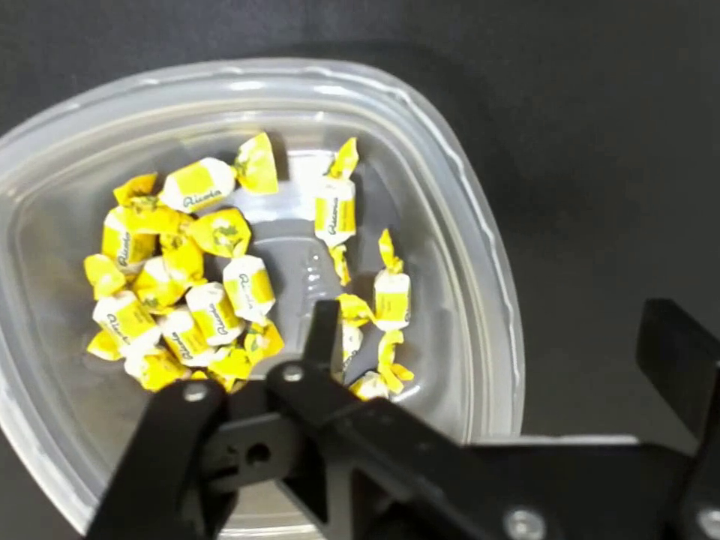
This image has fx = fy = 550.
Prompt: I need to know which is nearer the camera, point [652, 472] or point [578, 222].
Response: point [652, 472]

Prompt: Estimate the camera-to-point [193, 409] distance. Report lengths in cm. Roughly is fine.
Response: around 10 centimeters

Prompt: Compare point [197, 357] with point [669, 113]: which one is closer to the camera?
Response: point [669, 113]

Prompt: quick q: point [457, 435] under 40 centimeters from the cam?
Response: yep

